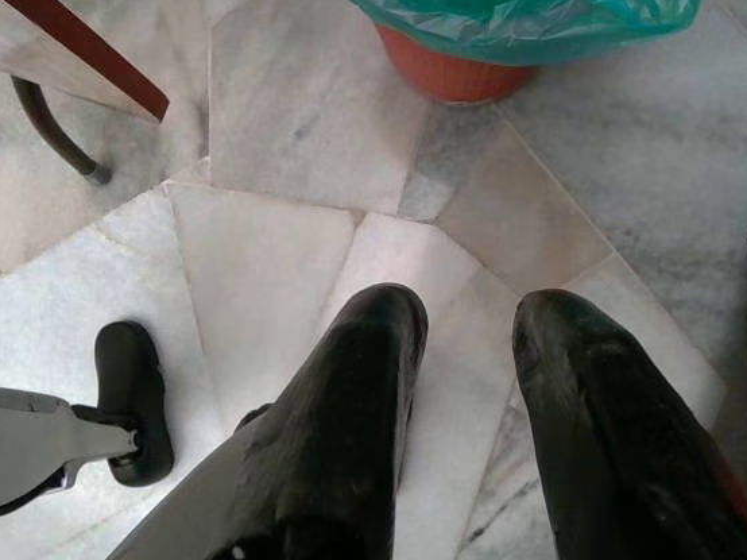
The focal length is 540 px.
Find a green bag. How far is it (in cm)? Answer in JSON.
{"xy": [514, 10], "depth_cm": 35.1}
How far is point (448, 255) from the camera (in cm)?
63.9
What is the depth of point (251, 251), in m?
0.64
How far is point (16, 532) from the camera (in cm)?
61.1
